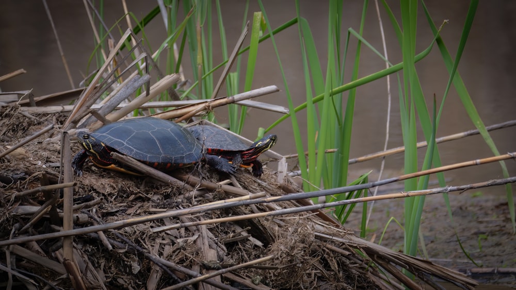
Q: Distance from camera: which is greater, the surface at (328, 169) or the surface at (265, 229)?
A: The surface at (328, 169).
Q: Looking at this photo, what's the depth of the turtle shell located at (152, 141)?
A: 680mm.
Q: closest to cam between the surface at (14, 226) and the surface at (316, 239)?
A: The surface at (14, 226).
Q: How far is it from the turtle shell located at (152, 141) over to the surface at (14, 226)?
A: 196mm.
